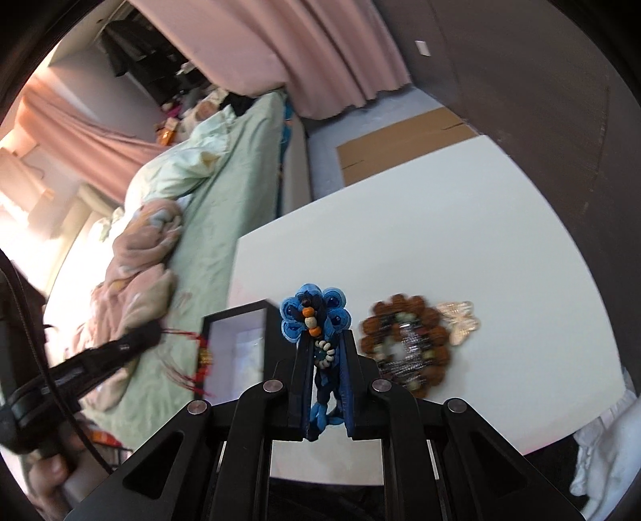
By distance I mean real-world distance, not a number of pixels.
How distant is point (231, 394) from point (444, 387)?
240 millimetres

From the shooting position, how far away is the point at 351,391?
78 mm

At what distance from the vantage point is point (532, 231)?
6.94 inches

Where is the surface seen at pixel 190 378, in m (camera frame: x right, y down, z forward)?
(-0.212, 0.163, 0.325)

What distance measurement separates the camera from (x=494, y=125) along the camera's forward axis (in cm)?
62.8

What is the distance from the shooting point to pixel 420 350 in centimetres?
18.0

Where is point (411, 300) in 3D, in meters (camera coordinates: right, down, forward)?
(0.077, 0.022, 0.207)

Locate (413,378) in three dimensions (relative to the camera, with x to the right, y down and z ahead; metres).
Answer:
(0.067, 0.077, 0.166)

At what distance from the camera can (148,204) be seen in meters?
0.62

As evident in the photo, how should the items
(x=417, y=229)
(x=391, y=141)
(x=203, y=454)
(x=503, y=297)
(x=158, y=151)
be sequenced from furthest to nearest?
(x=158, y=151)
(x=391, y=141)
(x=417, y=229)
(x=503, y=297)
(x=203, y=454)

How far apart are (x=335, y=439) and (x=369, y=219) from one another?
245 millimetres

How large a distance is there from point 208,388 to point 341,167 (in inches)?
44.97

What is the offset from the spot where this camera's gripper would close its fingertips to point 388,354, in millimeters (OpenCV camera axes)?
(51, 28, 60)

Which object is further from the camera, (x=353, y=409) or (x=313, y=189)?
(x=313, y=189)

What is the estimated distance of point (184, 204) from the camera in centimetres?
68.6

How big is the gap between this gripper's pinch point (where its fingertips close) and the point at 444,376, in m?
0.12

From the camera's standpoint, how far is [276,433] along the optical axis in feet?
0.21

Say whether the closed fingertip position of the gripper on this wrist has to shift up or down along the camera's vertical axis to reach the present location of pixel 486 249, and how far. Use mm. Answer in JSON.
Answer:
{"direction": "up", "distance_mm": 62}

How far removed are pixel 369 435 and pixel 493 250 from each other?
0.693 feet

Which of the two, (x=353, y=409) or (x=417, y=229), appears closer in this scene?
(x=353, y=409)

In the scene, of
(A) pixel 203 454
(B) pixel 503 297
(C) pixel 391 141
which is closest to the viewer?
(A) pixel 203 454

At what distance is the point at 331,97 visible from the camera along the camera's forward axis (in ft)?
4.12

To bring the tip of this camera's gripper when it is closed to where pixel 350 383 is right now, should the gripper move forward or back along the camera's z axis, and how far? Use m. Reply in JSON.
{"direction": "back", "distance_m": 0.048}

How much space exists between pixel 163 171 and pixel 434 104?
1386 millimetres

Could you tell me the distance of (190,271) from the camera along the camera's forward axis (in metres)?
0.47

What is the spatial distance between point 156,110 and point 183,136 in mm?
924

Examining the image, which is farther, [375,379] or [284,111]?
[284,111]
